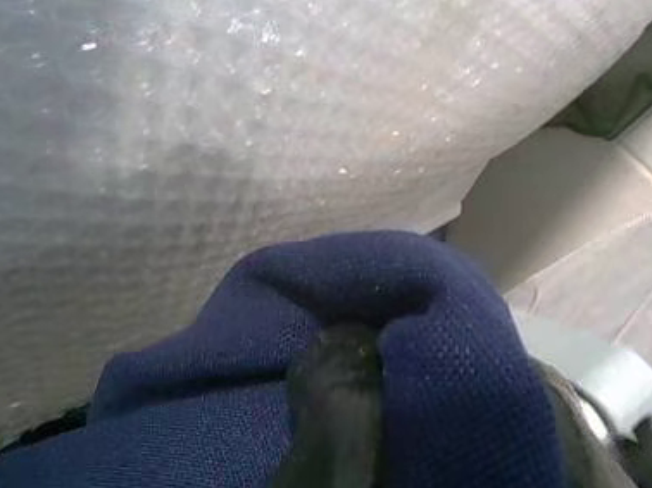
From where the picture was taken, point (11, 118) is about 11.7 centimeters away.
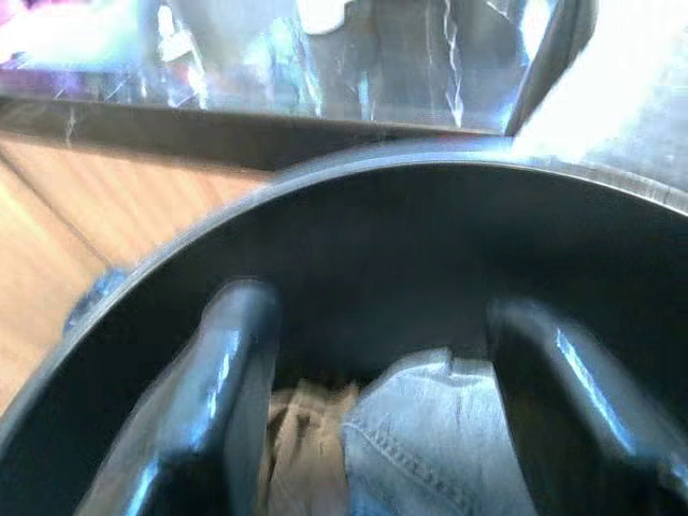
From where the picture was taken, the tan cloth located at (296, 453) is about 25.7 centimeters away.
